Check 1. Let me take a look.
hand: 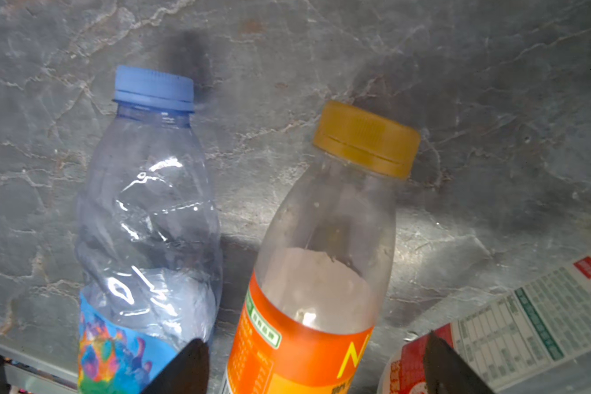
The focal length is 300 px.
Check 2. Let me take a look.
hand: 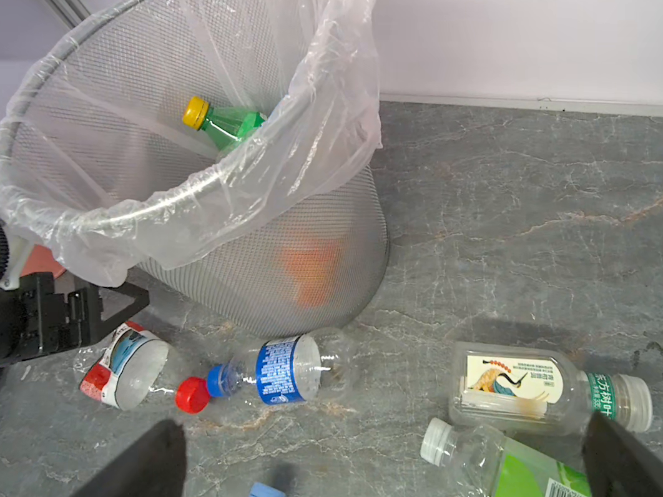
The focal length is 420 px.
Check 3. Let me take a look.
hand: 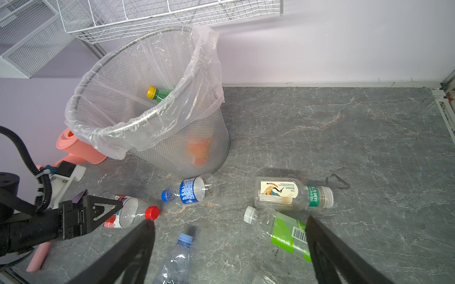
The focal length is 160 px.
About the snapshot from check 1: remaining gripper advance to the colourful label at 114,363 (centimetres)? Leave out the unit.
2.6
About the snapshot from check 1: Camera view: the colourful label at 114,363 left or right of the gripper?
left
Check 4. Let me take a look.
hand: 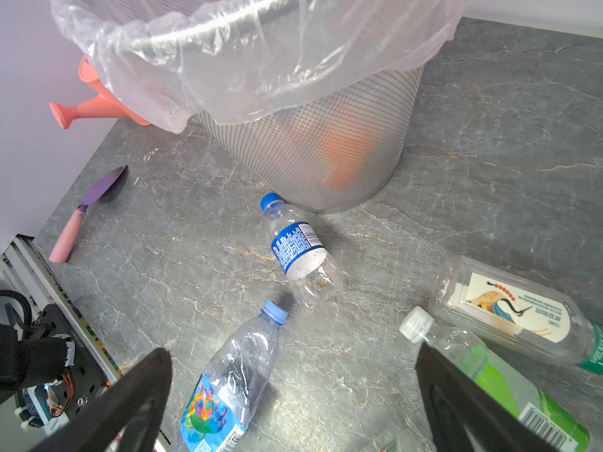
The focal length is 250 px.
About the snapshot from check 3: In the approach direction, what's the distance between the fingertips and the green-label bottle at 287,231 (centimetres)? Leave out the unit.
13.1
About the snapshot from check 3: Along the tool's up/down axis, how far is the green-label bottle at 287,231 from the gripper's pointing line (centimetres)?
19.7 down
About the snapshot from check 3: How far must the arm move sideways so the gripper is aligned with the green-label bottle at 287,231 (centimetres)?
11.0 to the right
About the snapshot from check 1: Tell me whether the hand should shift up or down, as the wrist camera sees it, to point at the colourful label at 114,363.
down
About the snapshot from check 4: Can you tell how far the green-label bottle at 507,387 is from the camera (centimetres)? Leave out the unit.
20.9
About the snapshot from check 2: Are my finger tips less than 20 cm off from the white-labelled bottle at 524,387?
Nope
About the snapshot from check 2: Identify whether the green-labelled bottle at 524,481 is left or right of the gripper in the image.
right
